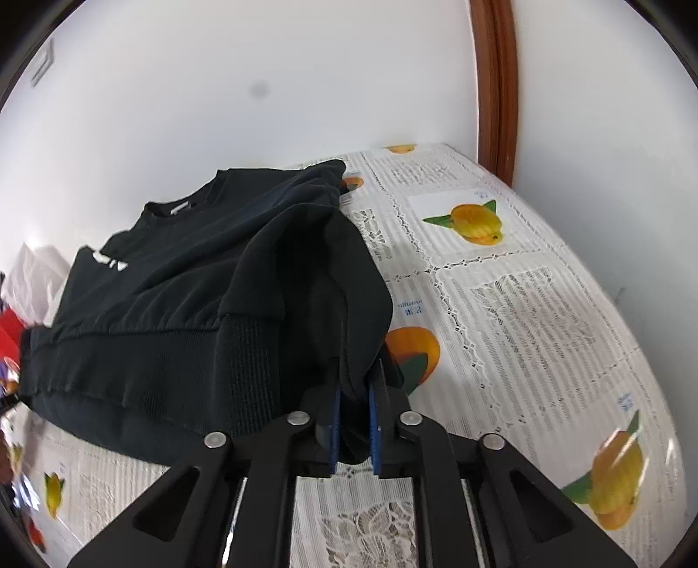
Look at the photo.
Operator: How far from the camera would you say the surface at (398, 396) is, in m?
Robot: approximately 0.090 m
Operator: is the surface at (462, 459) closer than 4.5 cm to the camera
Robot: no
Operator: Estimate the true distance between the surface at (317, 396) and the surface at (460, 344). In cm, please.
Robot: approximately 10.4 cm
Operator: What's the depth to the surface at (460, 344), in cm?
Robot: approximately 15.7 cm
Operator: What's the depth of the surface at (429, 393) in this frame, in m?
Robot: approximately 0.141 m
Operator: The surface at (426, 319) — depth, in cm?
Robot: approximately 17.3 cm
